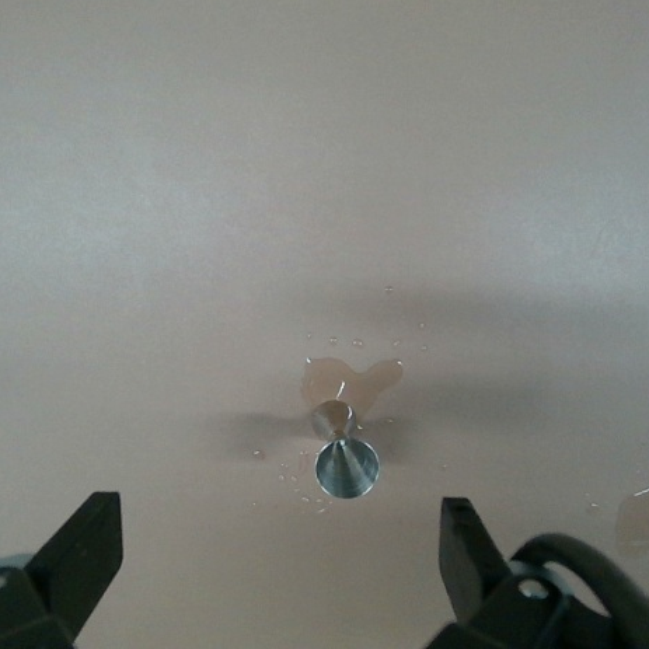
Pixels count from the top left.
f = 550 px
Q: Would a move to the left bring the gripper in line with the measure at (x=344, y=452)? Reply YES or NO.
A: NO
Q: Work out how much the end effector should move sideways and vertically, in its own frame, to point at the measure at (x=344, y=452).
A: right by 3.2 cm and down by 6.1 cm
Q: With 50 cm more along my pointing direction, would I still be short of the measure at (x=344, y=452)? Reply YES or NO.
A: NO
